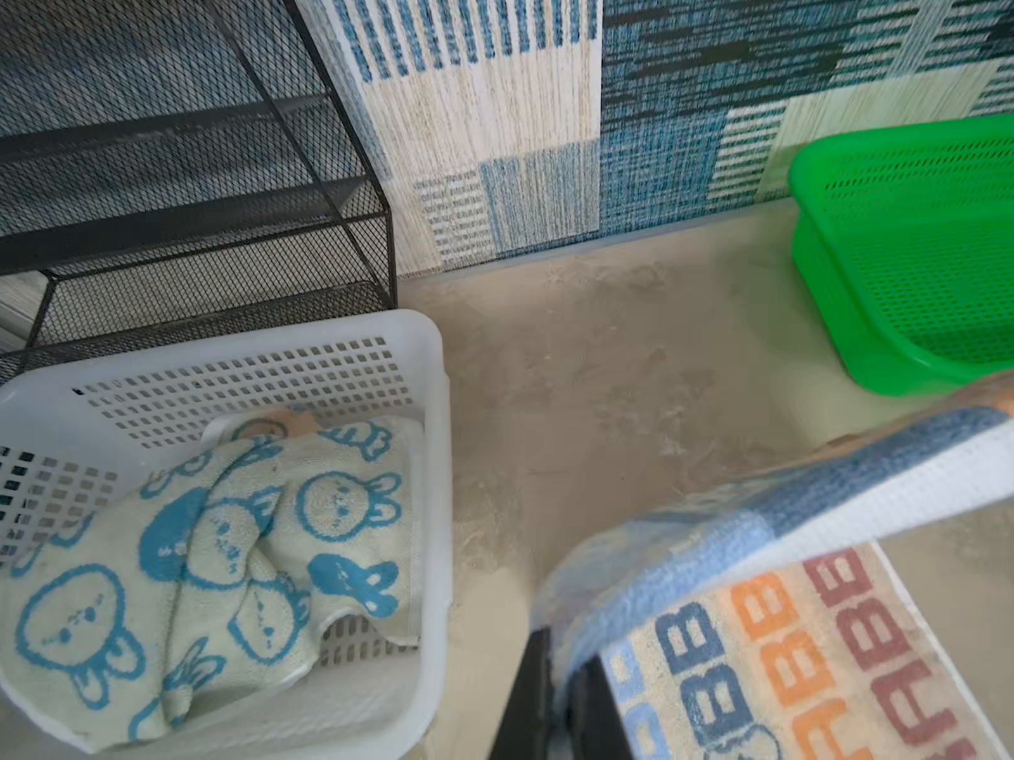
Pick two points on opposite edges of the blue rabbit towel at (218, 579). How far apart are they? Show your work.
Real size ≈ 13.9 cm
Edges: (177, 466), (260, 693)
Size in the image = √((260 − 177)² + (693 − 466)²) = 242 px
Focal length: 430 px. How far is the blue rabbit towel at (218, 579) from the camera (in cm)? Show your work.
Depth = focal length × real size ÷ size in the image = 430 × 13.9 ÷ 242 = 24.7 cm
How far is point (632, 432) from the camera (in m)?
0.392
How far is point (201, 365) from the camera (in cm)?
33.8
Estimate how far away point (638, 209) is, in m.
0.526
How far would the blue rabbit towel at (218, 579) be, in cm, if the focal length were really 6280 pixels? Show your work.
Depth = focal length × real size ÷ size in the image = 6280 × 13.9 ÷ 242 = 360.7 cm
